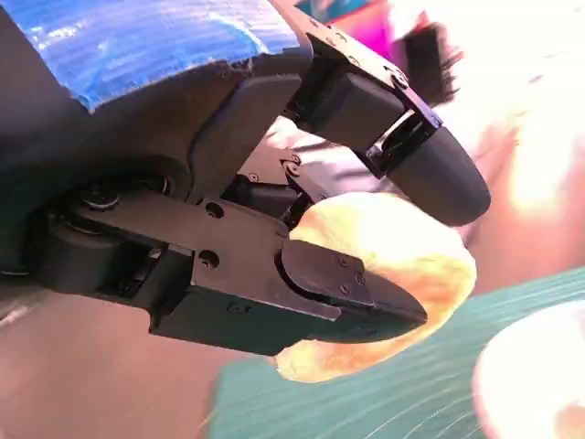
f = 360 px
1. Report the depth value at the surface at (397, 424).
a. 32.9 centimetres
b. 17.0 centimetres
a
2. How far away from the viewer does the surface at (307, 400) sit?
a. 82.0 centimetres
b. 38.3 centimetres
b
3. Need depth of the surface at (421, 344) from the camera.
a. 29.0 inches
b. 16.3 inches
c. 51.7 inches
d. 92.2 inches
b
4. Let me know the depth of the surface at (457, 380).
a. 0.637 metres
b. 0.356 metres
b
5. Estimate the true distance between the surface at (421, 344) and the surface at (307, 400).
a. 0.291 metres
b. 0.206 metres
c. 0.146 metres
c
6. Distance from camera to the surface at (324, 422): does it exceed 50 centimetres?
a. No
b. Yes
a
